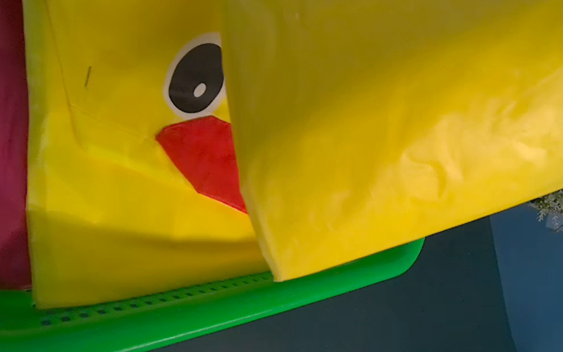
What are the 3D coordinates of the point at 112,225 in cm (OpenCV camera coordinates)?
(-9.3, 2.5, 24.4)

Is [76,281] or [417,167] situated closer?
[417,167]

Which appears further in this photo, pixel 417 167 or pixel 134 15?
pixel 134 15

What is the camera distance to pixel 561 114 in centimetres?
11.2

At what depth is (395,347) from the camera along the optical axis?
465 millimetres

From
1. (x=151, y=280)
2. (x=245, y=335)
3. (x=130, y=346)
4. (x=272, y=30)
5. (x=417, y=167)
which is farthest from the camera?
(x=245, y=335)

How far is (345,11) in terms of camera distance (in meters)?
0.134

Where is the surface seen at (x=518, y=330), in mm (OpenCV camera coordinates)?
(462, 281, 703)

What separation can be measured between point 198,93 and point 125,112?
4.3cm

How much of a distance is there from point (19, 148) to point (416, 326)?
17.84 inches

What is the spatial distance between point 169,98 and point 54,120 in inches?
2.32

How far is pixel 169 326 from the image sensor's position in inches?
8.54

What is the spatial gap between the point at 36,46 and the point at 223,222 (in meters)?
0.141

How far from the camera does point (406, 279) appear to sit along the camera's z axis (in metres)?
0.487

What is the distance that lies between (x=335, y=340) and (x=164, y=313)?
0.239 metres

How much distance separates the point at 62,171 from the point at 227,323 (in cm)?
11.9

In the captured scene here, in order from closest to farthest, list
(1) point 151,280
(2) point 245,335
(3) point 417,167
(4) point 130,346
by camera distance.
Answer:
(3) point 417,167 < (4) point 130,346 < (1) point 151,280 < (2) point 245,335

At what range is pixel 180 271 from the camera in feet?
0.832

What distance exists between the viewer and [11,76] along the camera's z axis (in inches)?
9.09

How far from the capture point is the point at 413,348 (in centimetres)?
48.6

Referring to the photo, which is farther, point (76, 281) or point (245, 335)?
point (245, 335)

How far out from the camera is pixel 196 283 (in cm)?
25.6

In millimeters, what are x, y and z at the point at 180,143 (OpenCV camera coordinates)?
(-61, -20, 258)
